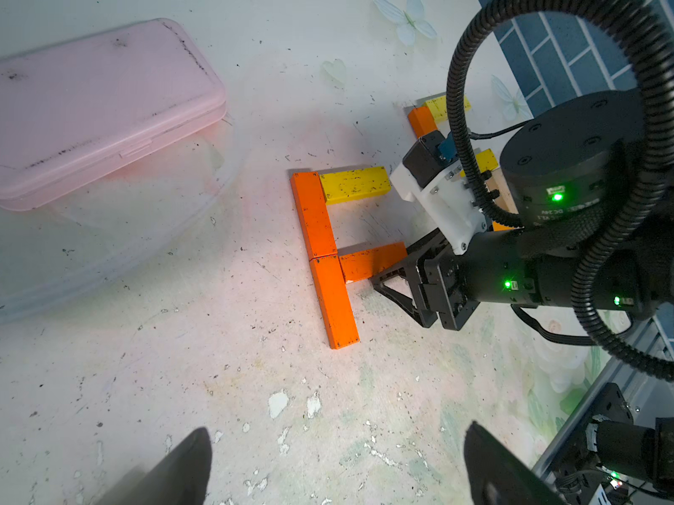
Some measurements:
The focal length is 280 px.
How far am I from the yellow block @ (353, 184), measured at the fingertips? 0.270 m
How far left or right of the fingertips is the orange block @ (327, 276)? Left by 0.009 m
how much further forward from the gripper tips to the orange block @ (327, 276) 0.195 m
